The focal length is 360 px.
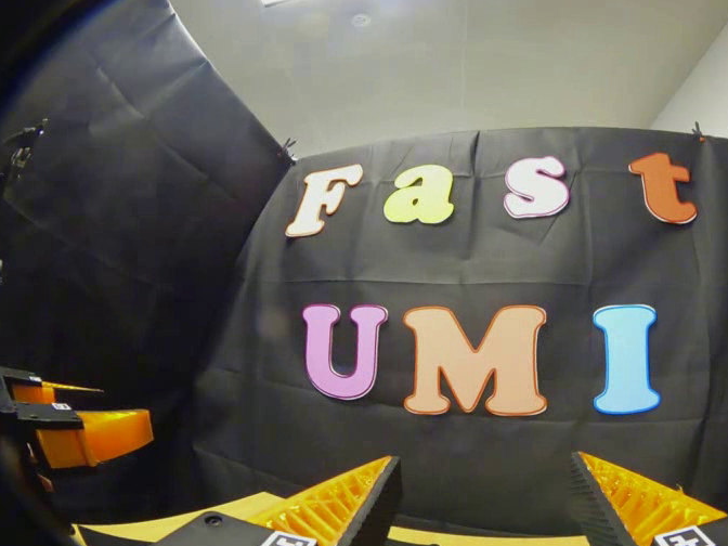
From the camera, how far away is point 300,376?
3.301 ft

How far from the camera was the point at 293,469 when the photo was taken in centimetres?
90.7

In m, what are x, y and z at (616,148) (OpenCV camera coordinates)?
(0.717, -0.478, 0.837)

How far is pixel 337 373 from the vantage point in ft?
3.145

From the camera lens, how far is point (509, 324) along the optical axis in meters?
0.790

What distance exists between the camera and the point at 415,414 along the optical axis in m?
0.814

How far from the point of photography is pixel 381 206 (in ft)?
3.701

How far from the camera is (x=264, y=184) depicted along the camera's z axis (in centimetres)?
130.8

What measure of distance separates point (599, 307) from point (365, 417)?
2.223ft

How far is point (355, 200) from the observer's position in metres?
1.207

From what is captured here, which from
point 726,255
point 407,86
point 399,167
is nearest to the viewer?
point 726,255

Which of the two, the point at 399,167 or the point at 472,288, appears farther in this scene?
the point at 399,167

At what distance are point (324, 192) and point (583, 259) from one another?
2.939ft

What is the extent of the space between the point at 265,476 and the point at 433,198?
111.6cm

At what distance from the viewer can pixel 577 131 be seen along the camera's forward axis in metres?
0.928

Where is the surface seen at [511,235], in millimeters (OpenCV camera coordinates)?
(386, -123, 891)

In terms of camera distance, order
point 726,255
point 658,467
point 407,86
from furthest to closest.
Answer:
point 407,86, point 726,255, point 658,467

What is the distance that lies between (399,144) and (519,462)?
1.216 metres

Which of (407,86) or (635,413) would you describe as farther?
(407,86)

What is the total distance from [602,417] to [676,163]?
88.7 centimetres

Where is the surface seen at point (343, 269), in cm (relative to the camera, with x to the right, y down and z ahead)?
(-6.2, -1.6, 110.0)

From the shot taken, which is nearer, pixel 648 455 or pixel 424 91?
pixel 648 455

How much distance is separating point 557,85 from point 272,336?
2203 mm
